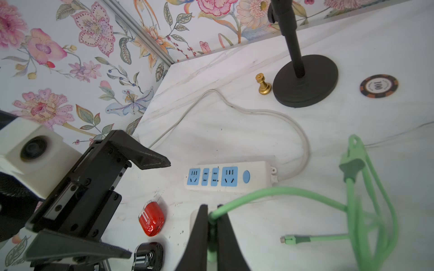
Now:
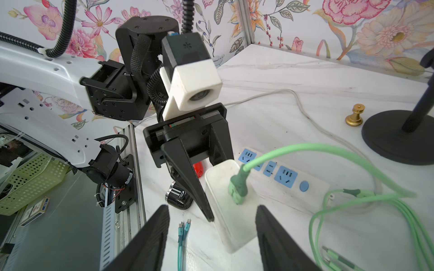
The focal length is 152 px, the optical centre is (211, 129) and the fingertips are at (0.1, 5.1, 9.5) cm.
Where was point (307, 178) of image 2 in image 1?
[246, 167]
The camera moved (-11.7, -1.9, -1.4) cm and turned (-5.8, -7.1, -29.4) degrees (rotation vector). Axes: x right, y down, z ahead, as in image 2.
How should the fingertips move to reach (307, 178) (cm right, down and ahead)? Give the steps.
In image 1: (246, 167)
Lens distortion: small
Without the rotation = (246, 167) rotated by (5.8, 7.1, 29.4) degrees = (245, 169)
Disparity in x = 245 − 307 = -62 px
Pixels from centre = 245 − 211 = 34 px
Depth = (focal length × move right − pixels from centre × move ahead) / disparity = (152 × (-11.7) − 34 × (-1.4)) / (-62) = (-1778.4 − (-47.6)) / (-62) = -1730.8 / (-62) = 27.9 cm
Right of the camera ≈ 17.5 cm
Down from the camera ≈ 8.4 cm
Offset = (right, down, depth) − fingertips = (17.5, 8.4, 27.9) − (0.1, 5.1, 9.5) = (17.4, 3.3, 18.4) cm
Would the fingertips close on that exact spot? no
